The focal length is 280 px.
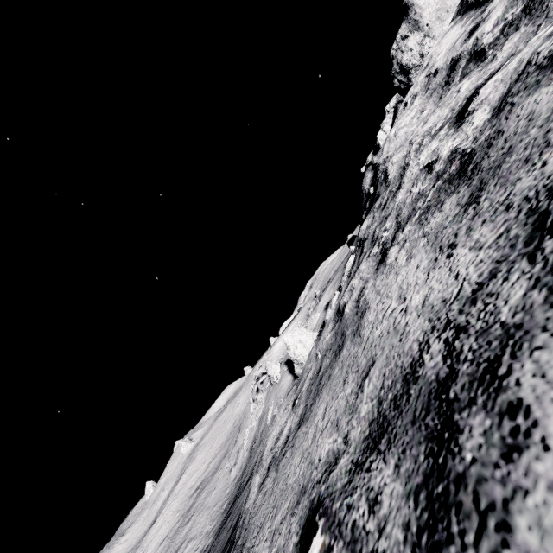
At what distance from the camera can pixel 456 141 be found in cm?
273

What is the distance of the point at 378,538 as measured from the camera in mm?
1108

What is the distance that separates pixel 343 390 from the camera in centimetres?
227

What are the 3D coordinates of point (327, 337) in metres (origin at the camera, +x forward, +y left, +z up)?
(3.88, -0.71, -0.85)

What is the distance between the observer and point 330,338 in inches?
146

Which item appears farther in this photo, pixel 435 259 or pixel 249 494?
pixel 249 494

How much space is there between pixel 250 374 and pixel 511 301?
214 feet

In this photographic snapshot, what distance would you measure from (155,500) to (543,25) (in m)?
76.6

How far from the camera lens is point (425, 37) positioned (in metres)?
8.23

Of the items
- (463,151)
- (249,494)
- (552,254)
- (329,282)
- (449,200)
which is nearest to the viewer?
(552,254)

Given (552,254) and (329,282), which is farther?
(329,282)

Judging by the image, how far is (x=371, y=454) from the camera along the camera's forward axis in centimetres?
149

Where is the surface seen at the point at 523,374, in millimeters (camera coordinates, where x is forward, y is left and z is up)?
(844, -753, -299)

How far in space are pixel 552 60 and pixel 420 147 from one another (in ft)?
7.02

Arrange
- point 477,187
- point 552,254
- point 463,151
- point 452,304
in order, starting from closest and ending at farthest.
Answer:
point 552,254 → point 452,304 → point 477,187 → point 463,151

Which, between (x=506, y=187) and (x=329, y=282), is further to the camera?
(x=329, y=282)

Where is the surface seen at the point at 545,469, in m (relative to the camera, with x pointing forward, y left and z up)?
(0.65, -0.63, -0.45)

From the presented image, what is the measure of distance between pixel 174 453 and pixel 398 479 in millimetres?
85965

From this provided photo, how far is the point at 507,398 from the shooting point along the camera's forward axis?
2.80ft

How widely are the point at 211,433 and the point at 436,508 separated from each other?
202ft

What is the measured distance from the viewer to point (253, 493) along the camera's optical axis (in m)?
3.49

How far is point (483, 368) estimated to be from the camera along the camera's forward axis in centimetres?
102

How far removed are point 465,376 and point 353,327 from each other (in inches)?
72.5
